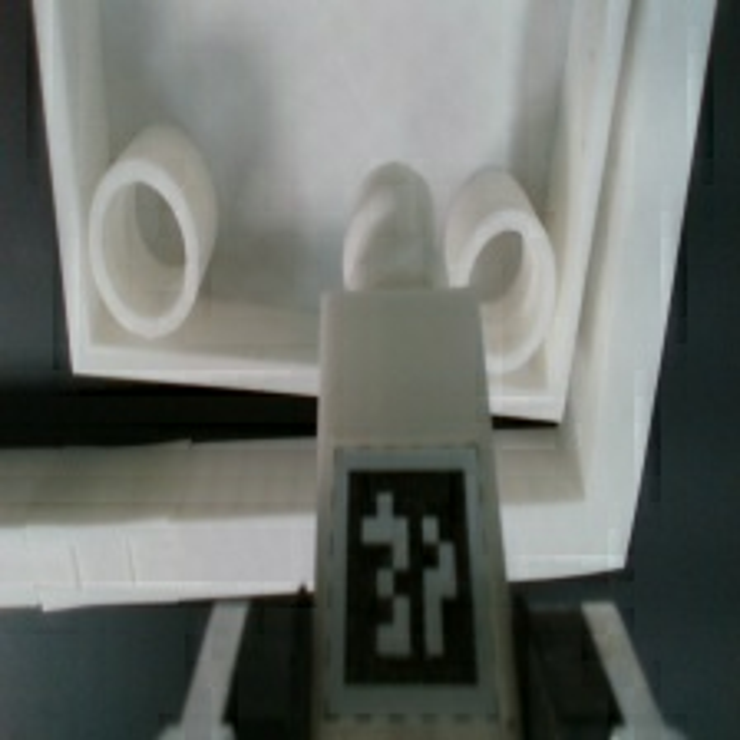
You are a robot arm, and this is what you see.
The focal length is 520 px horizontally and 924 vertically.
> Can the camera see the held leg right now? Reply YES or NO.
YES
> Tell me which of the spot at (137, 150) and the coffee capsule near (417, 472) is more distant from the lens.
coffee capsule not visible
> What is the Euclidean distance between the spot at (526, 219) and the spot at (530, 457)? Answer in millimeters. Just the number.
65
